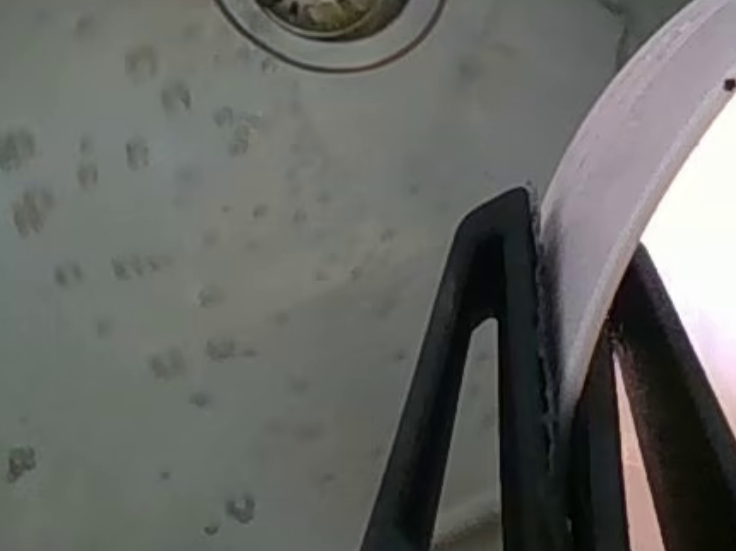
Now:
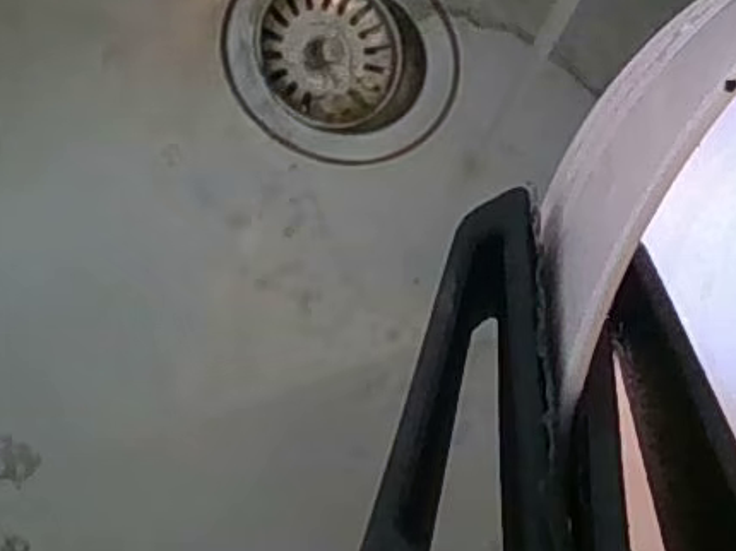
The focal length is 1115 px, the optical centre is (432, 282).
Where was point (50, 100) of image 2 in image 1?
[29, 20]
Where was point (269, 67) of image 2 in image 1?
out of view
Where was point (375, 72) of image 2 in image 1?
out of view
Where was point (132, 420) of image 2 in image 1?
[132, 342]
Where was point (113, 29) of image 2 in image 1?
out of view
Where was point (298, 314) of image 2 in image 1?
[295, 228]
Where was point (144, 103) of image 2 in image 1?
[126, 19]
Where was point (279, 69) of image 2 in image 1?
out of view
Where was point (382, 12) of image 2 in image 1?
out of view
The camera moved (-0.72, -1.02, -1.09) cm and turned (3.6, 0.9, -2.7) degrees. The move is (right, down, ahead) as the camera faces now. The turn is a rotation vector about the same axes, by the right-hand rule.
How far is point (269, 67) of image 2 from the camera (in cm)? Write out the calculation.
Same point in image 1: out of view, so can't triangulate
Estimated depth ≈ 53.0 cm
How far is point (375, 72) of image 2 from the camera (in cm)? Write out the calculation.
Same point in image 1: out of view, so can't triangulate
Estimated depth ≈ 54.7 cm
